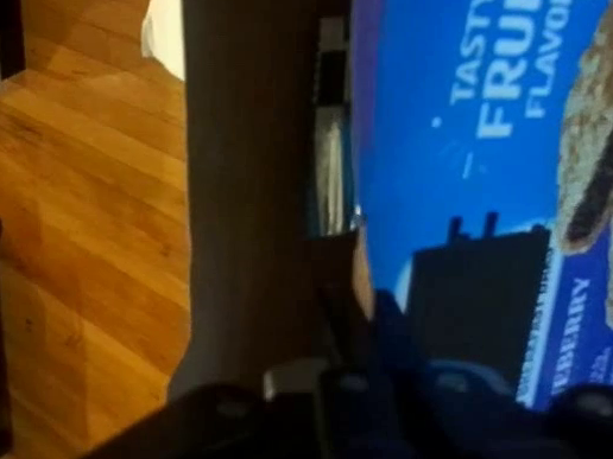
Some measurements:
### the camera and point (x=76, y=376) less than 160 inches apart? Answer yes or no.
yes

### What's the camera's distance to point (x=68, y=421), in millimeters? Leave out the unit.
2283

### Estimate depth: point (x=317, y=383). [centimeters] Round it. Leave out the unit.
13

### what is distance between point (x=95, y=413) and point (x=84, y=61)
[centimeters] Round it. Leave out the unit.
93

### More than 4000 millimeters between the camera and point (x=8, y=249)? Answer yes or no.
no

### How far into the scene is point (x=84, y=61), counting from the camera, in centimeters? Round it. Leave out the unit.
175

